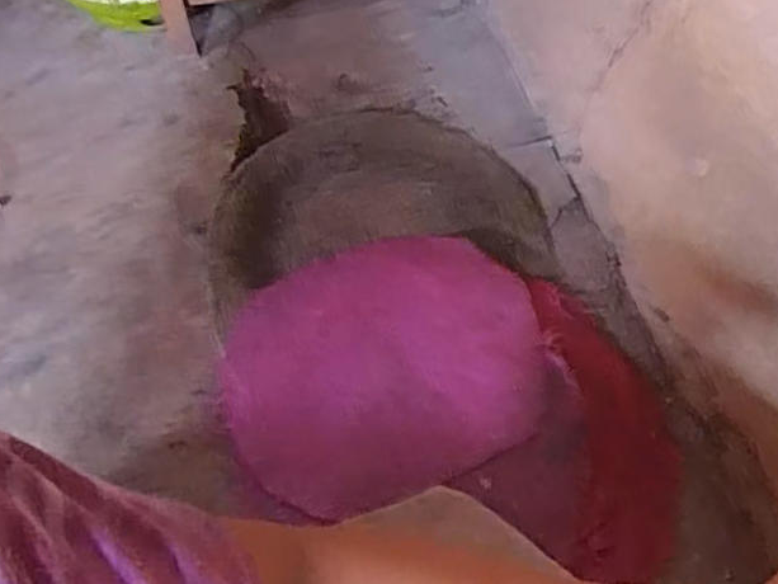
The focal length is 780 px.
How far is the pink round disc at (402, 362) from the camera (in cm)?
87.6
